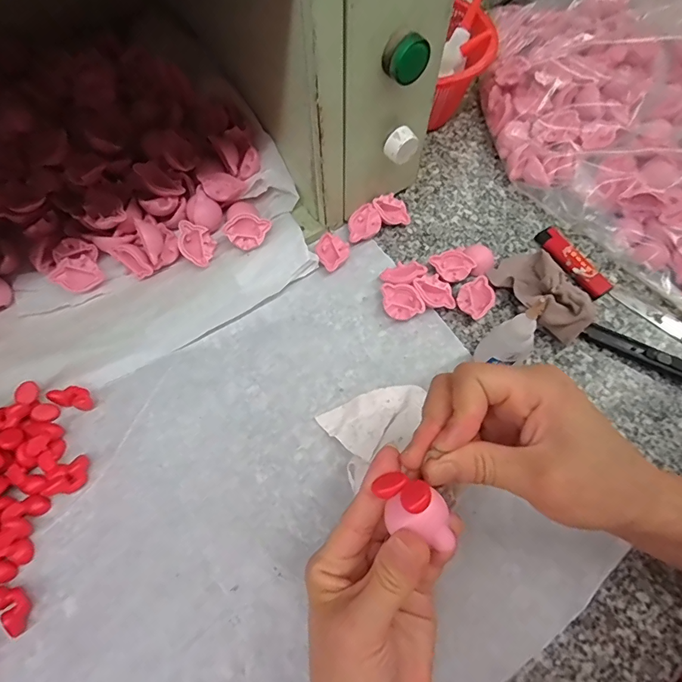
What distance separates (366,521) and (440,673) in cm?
12.3

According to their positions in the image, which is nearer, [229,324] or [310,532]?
[310,532]

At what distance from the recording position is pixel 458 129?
1.482 feet

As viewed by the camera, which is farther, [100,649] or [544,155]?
[544,155]

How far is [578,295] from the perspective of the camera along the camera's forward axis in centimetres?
33.2

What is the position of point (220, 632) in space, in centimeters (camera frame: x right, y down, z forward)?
(-7.3, 17.7, 26.1)

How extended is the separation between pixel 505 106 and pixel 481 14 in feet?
0.290

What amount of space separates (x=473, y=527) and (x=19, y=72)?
51.0 centimetres

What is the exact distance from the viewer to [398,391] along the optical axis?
32.1 centimetres

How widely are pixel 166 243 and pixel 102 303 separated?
0.068 metres

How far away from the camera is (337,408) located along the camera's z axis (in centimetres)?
32.0

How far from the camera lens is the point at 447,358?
1.116 ft

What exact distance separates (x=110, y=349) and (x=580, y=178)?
42.1 centimetres

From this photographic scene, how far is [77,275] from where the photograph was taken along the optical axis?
33.4 cm

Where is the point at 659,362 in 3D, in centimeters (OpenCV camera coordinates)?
(24.4, 1.7, 33.0)

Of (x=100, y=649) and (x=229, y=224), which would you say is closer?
(x=100, y=649)

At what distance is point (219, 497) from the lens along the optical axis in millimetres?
291

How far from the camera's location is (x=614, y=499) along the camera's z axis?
0.188 m

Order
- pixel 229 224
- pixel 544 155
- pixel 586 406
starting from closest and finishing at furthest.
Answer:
pixel 586 406
pixel 229 224
pixel 544 155

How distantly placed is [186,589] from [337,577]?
114 millimetres

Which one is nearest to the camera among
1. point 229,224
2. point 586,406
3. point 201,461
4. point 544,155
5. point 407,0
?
point 586,406

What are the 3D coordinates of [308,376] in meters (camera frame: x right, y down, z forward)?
(-0.025, 0.027, 0.331)

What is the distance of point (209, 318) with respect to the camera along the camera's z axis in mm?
343
